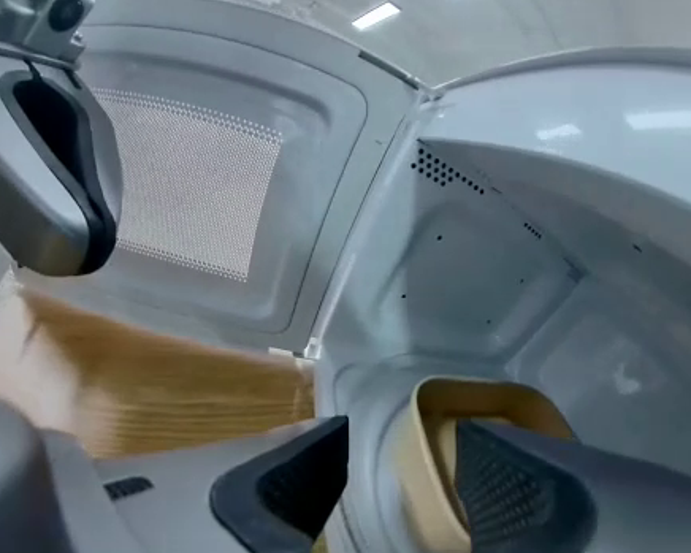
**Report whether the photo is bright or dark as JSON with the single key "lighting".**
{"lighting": "bright"}

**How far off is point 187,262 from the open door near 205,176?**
Around 0.069 m.

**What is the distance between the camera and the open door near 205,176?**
Somewhere near 0.153 m.

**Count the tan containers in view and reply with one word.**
One

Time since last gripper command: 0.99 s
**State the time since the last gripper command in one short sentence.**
The time since the last gripper command is 0.99 s.

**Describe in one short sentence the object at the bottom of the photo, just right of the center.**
It is a tan, open-topped container with rounded corners.

